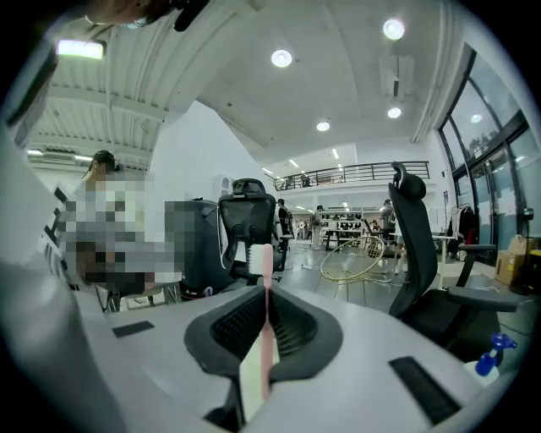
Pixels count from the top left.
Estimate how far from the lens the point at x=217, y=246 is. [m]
The depth is 1.337 metres.
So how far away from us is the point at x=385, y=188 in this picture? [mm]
Looks like 3664 millimetres.
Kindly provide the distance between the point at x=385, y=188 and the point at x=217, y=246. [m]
About 5.530 metres apart.
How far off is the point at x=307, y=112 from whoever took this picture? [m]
Around 3.940 metres.
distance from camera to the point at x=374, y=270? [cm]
Looks like 199.2 centimetres.
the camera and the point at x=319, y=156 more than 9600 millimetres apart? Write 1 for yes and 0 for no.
0
